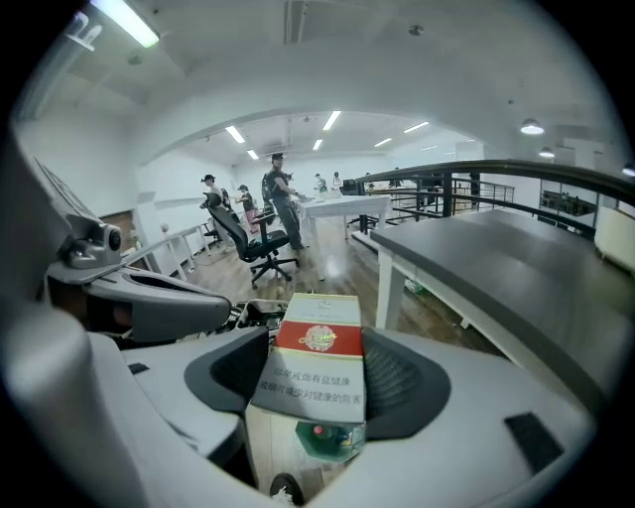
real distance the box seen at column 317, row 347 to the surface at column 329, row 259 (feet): 5.9
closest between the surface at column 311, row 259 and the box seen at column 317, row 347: box seen at column 317, row 347
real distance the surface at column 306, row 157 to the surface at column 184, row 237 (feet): 15.2
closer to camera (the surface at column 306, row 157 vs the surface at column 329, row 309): surface at column 329, row 309
